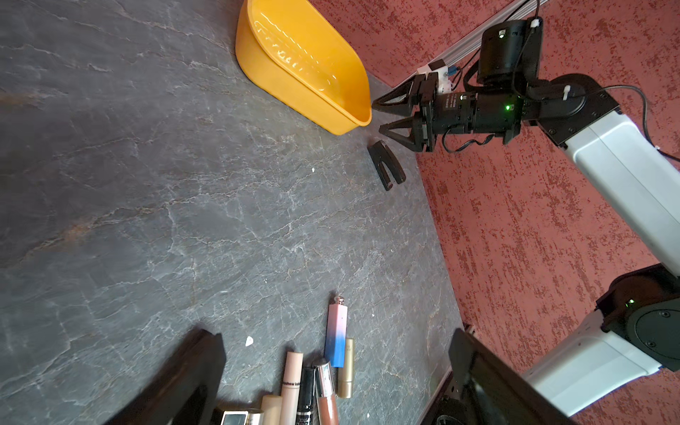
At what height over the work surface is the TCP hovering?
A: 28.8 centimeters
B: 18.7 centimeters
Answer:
B
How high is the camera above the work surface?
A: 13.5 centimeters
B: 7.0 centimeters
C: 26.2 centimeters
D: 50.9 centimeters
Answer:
C
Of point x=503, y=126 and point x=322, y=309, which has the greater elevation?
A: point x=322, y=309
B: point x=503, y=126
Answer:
B
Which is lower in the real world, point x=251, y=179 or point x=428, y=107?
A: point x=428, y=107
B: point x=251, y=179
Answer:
B
